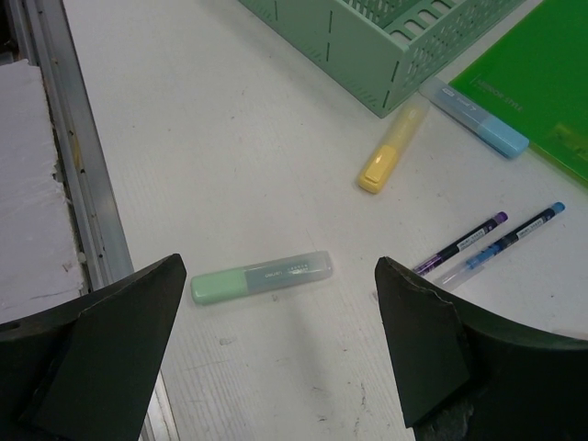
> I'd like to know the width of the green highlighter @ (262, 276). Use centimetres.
2.5
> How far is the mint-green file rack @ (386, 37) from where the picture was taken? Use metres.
0.291
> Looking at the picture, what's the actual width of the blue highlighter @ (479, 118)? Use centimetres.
2.5
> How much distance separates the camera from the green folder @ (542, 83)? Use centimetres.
37.3
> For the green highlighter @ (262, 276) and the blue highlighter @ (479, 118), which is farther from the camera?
blue highlighter
